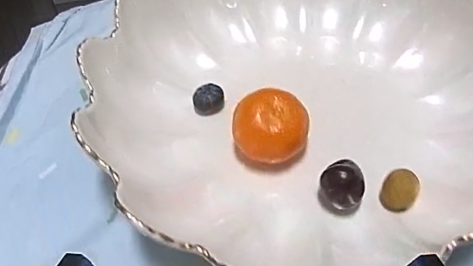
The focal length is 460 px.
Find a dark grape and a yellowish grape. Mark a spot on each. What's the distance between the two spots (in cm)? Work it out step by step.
Dark grape: pixel (343, 184), depth ≈ 24.8 cm
Yellowish grape: pixel (399, 191), depth ≈ 25.0 cm
Gap in the image plane ≈ 3.4 cm
Depth gap = 25.0 - 24.8 = 0.2 cm
Straight-line distance = √(gap in the image plane² + depth gap²) = √(3.4² + 0.2²) = 3.4 cm
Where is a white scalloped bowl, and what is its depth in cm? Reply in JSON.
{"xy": [309, 47], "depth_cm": 35.3}
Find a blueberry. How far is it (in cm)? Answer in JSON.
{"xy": [209, 98], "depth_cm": 30.6}
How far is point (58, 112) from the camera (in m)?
0.322
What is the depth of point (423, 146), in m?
0.291
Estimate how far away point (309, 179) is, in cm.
27.8
